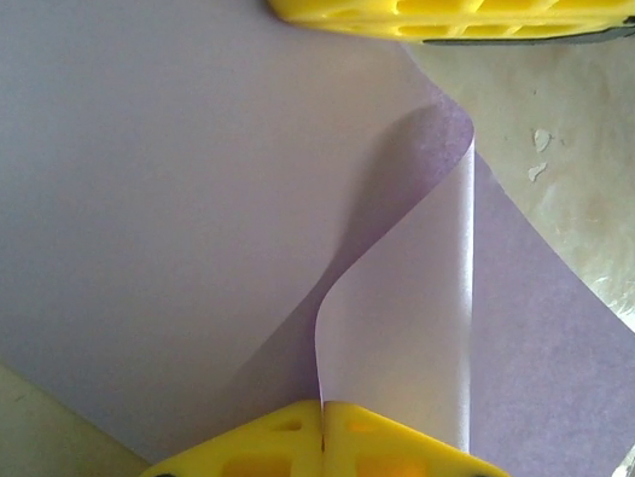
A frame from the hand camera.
Is the spot at (62, 378) nearer the camera than the spot at (302, 187), or is it the reverse? -> Should be the spot at (62, 378).
Is the spot at (194, 349) nearer the camera than the spot at (622, 405), or is it the reverse? -> Should be the spot at (194, 349).
Estimate how far from the lens the spot at (330, 413) is. -> 83 mm.
Using depth, how far is the spot at (342, 452) from the paper located at (123, 176)? -> Just about 54 mm.
Is the separation between the paper located at (123, 176) and the camera under 100 mm? -> Yes
Give an estimate of the distance between the spot at (194, 349) and the spot at (302, 187). -> I'd say 37 mm.
I need to know if the spot at (216, 358) is closer than 66 mm to the camera. -> No
depth of the spot at (342, 452) -> Roughly 70 mm from the viewpoint.
